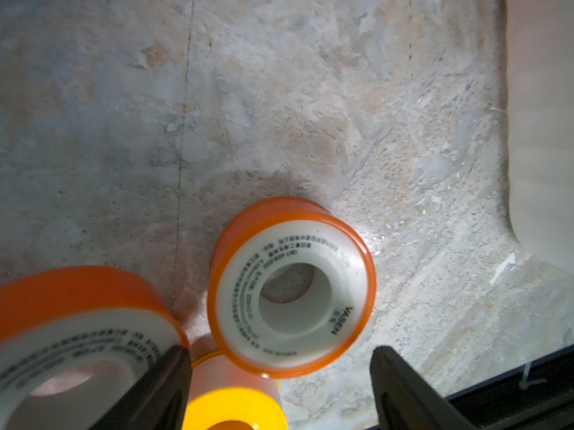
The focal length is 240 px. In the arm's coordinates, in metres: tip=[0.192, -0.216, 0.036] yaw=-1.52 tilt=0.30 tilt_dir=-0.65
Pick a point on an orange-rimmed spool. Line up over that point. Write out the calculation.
Orange-rimmed spool: pixel (281, 341)
Where the gripper would land: (277, 337)
Offset right in the image ~ 0.002 m
Offset up in the image ~ -0.002 m
Image right, in the arm's axes = (cos(yaw), sin(yaw)) = (cos(-1.52), sin(-1.52)) = (0.051, -0.999)
Image up, in the arm's axes = (-sin(yaw), cos(yaw)) = (0.999, 0.051)
Move = offset right * image right + offset up * image up = 0.002 * (0.051, -0.999) + (-0.002) * (0.999, 0.051) = (-0.002, -0.002) m
Goal = tip + move = (0.192, -0.216) + (-0.002, -0.002) = (0.190, -0.218) m
Length of the move = sqrt((-0.002)**2 + (-0.002)**2) = 0.003 m
Lined up already (within 0.02 m)? 0.003 < 0.02, so yes
